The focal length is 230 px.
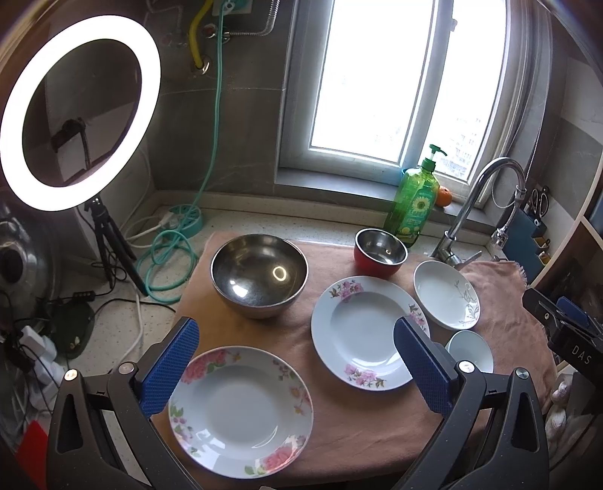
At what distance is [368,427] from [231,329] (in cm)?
24.5

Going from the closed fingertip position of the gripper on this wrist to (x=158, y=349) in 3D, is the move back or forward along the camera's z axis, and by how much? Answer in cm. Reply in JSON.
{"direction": "back", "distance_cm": 5.5}

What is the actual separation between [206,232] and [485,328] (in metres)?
0.682

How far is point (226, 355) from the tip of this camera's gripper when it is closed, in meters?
0.193

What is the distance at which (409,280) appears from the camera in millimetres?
441

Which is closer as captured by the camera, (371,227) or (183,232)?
(183,232)

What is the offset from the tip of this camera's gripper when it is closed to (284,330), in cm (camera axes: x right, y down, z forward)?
(-1.9, 8.7, 20.3)

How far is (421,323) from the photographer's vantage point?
1.097ft

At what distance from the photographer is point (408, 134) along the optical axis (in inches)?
22.42

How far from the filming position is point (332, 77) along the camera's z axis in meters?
0.486

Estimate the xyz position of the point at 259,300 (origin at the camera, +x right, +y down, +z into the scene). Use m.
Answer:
(-0.056, 0.074, 0.328)

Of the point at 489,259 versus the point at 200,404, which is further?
the point at 489,259

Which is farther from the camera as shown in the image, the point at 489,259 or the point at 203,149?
the point at 489,259

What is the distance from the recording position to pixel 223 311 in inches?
13.49

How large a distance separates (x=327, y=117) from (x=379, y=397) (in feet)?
2.153

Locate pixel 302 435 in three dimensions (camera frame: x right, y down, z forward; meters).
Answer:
(0.006, 0.213, 0.202)

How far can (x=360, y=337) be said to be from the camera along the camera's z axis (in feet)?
1.087

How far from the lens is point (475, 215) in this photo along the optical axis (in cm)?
63.2

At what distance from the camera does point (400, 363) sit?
294mm

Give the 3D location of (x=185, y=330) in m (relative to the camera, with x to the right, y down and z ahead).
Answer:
(-0.051, 0.037, 0.093)

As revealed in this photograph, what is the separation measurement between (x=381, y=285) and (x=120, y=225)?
577mm

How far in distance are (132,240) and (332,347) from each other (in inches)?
19.70

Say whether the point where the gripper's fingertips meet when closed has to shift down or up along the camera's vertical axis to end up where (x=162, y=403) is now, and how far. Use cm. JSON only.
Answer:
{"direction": "down", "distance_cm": 2.6}

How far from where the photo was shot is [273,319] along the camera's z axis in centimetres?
34.4

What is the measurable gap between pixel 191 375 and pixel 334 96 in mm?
682

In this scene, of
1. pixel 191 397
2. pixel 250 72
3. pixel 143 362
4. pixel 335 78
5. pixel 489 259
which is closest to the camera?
pixel 143 362

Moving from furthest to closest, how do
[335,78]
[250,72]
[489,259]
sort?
[489,259], [335,78], [250,72]
